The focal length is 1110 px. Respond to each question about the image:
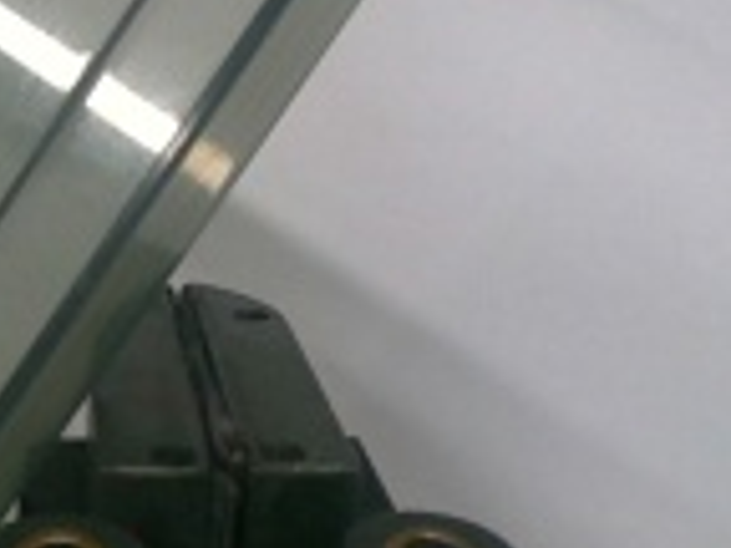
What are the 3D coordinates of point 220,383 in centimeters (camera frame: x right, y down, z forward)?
(-1.2, 0.9, 8.8)

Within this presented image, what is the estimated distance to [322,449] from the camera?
79mm

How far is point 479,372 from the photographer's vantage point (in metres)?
0.134

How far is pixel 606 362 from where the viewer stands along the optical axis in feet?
0.448

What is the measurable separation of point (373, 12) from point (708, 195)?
0.157ft

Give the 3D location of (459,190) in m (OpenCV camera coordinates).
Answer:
(0.011, -0.010, 0.145)

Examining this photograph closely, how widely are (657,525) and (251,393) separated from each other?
0.195 feet

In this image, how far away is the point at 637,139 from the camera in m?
0.152

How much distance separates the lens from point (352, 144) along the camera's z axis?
0.481 ft

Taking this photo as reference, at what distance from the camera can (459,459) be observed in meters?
0.128

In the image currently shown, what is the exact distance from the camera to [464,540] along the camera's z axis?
0.074 m

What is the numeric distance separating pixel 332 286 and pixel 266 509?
6.2 cm

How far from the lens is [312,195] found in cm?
14.2

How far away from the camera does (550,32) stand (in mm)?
159

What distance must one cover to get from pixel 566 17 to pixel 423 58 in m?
0.020

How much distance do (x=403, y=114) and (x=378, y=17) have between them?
1.6 cm

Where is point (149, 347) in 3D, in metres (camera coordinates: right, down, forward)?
(-0.018, 0.006, 0.093)
